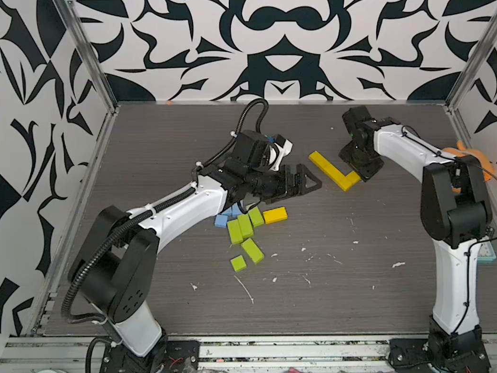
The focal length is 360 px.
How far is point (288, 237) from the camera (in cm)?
93.2
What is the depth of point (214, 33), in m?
1.07
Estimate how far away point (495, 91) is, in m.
1.05
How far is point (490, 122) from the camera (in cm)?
108.4
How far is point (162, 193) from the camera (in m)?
0.57
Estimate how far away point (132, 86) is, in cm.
120.9
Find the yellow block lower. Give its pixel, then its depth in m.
(270, 216), 0.957 m
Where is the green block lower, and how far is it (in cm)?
(249, 246), 90.2 cm
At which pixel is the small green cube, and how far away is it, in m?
(238, 262), 0.880 m
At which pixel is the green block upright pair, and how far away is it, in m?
(239, 229), 0.931 m
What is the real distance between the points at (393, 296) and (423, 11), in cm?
76.4
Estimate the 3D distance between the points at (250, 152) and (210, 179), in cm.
9.7
